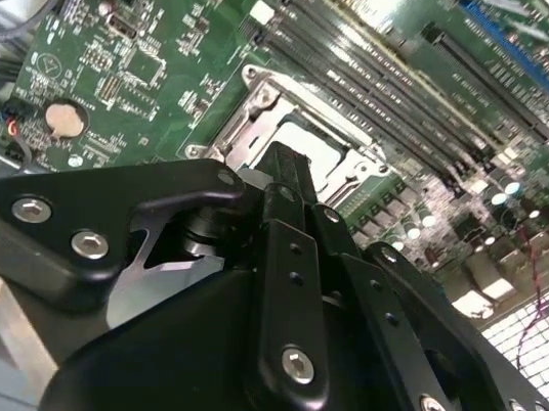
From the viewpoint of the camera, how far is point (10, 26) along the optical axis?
0.661 feet

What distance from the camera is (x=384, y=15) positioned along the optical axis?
7.54 inches

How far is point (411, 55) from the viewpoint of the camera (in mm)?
203

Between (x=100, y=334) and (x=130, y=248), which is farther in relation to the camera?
(x=130, y=248)

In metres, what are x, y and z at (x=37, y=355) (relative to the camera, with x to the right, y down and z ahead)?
(-0.038, 0.024, 0.063)

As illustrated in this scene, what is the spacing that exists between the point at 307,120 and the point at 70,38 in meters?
0.128

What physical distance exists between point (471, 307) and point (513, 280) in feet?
0.103

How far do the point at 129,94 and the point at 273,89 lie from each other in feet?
0.254

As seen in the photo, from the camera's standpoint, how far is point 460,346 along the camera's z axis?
3.74 inches

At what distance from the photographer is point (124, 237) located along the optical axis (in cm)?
7.5

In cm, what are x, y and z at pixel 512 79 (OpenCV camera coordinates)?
(12.3, -6.6, 21.2)

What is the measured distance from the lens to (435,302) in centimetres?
10.7

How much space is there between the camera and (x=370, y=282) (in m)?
0.095

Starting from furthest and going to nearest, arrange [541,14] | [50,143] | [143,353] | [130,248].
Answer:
[50,143] > [541,14] > [130,248] > [143,353]

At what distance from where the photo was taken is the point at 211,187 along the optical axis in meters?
0.104

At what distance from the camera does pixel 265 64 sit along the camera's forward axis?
20.4 cm

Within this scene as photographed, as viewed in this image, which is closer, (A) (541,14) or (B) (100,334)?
(B) (100,334)

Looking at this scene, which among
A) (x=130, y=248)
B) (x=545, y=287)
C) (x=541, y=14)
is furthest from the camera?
(x=545, y=287)

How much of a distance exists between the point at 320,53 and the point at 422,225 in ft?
0.430

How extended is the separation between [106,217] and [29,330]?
23 millimetres

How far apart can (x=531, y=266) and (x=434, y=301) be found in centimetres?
20.0

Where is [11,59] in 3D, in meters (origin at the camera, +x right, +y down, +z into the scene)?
(-0.145, -0.080, 0.212)

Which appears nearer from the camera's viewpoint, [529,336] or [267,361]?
[267,361]
